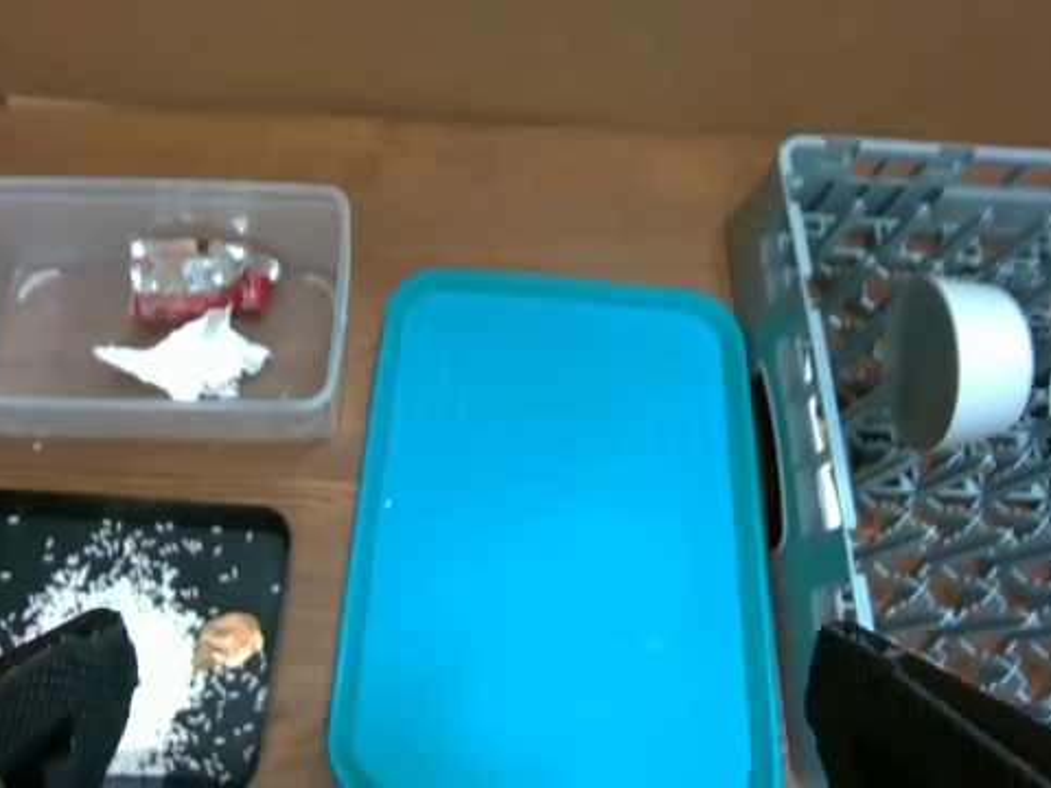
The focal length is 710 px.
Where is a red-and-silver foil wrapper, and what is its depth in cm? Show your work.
Position in the image: (195, 274)
Opposite edges: (132, 279), (274, 279)
Size in the image = 274 - 132 = 142 px
Physical size: about 11.0 cm
Distance from the camera = focal length * physical size / size in the image = 710 * 11.0 / 142 = 55.0 cm
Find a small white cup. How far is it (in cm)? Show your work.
Position in the image: (960, 349)
Opposite edges: (959, 281), (959, 443)
Size in the image = 443 - 281 = 162 px
Physical size: about 9.9 cm
Distance from the camera = focal length * physical size / size in the image = 710 * 9.9 / 162 = 43.4 cm
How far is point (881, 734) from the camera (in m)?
0.080
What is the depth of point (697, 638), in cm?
51.2
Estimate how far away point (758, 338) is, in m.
0.583
